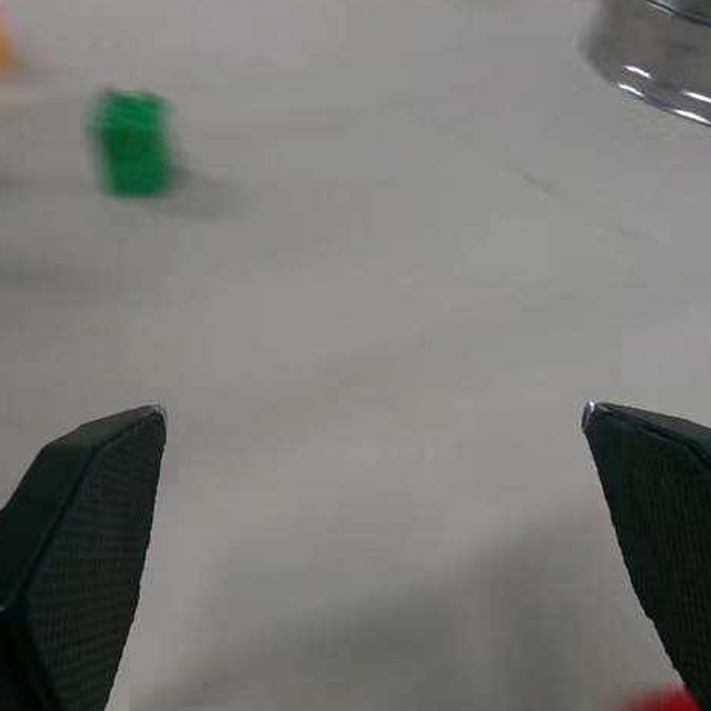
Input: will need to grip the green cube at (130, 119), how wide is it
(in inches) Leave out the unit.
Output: 1.3
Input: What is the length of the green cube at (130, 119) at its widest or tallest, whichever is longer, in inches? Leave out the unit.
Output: 1.9
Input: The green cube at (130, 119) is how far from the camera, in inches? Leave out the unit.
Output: 10.9
